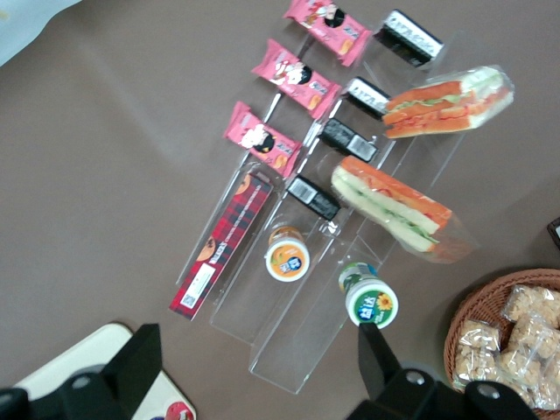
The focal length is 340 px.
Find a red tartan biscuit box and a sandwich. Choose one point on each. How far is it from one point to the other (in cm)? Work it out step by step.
Red tartan biscuit box: pixel (254, 192), depth ≈ 46.6 cm
Sandwich: pixel (461, 101), depth ≈ 31.0 cm
Difference across the image ≈ 21.9 cm
Depth difference = 46.6 − 31.0 = 15.6 cm
Straight-line distance = √(difference across the image² + depth difference²) = √(21.9² + 15.6²) = 26.9 cm
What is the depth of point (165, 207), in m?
0.586
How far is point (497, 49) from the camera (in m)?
0.534
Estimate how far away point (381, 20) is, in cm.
52.6
